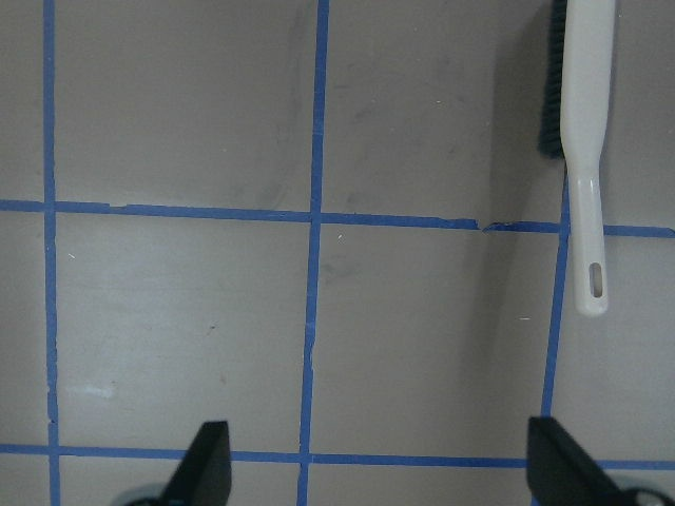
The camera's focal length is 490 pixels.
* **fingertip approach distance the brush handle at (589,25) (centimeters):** 25.5
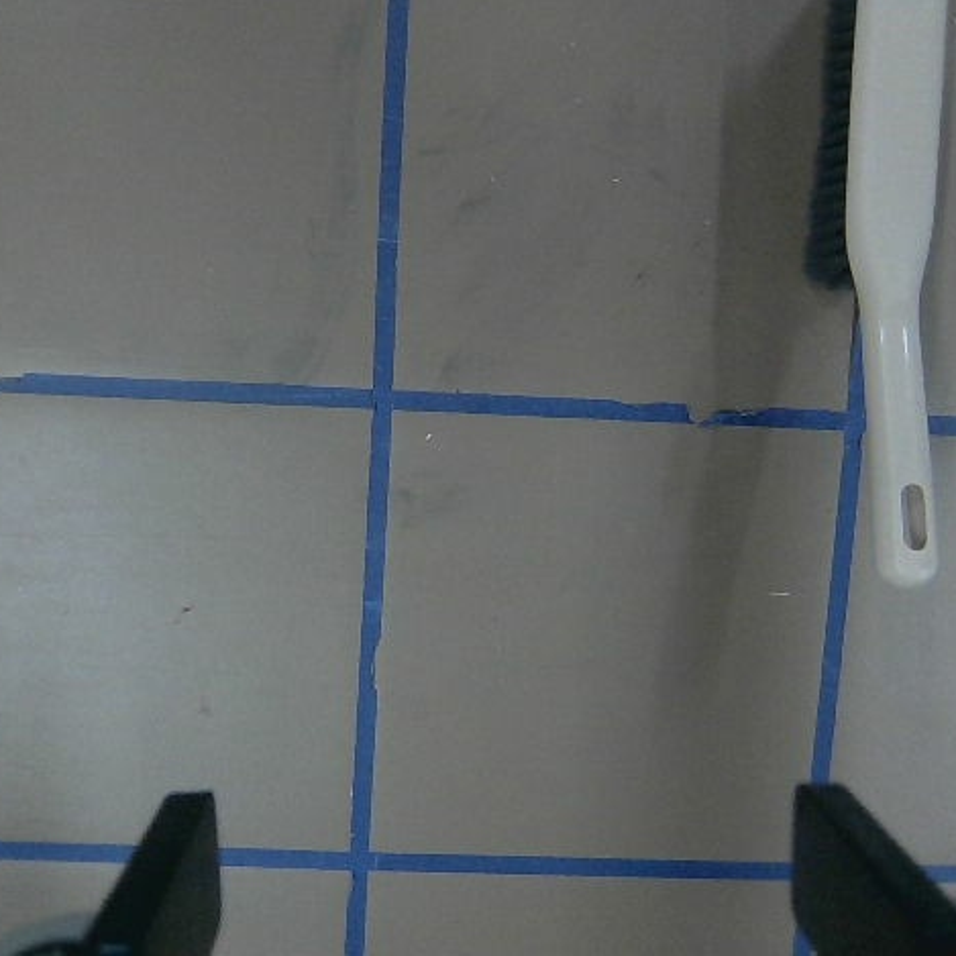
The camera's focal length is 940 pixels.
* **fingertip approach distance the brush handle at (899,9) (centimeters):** 26.5
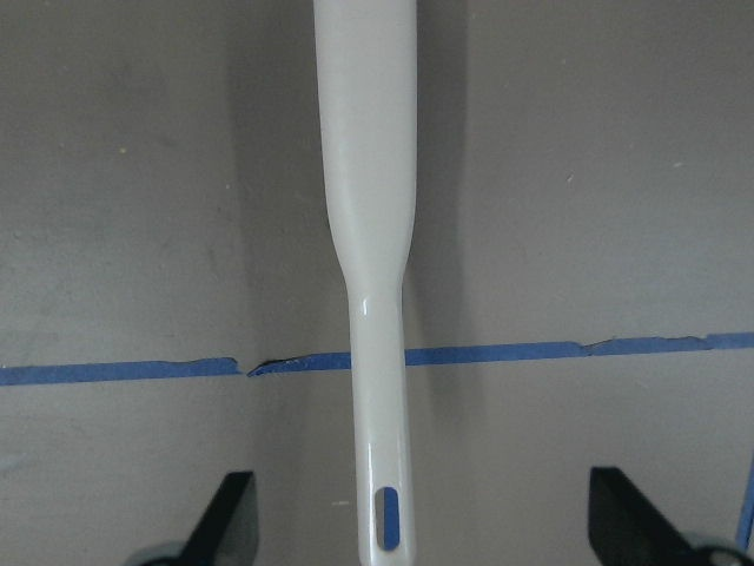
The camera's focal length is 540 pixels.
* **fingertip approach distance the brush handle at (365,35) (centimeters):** 7.1
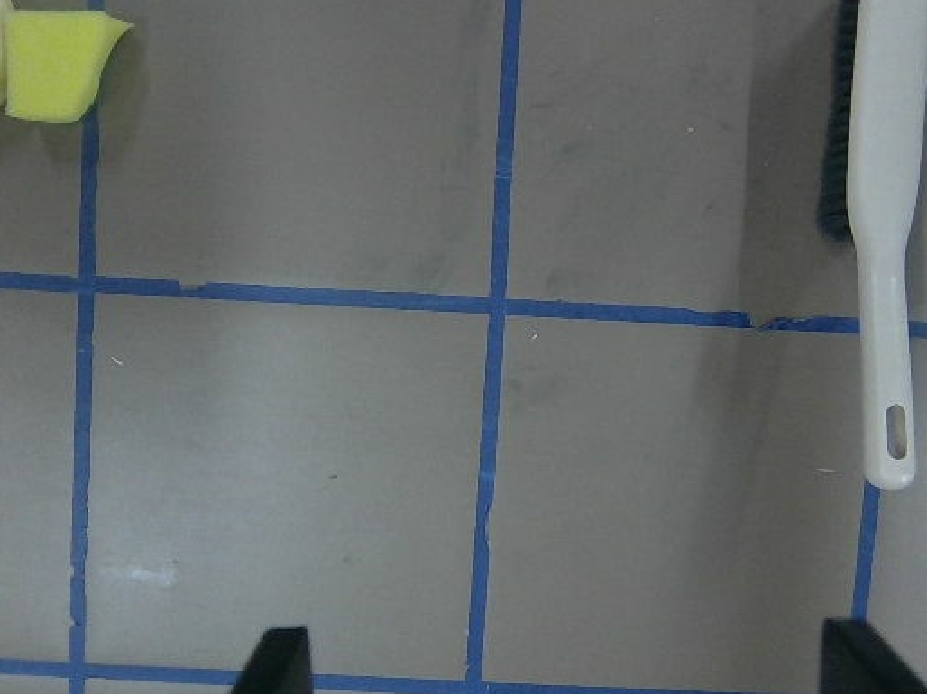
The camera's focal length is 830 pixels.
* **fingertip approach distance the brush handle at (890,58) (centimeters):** 30.4
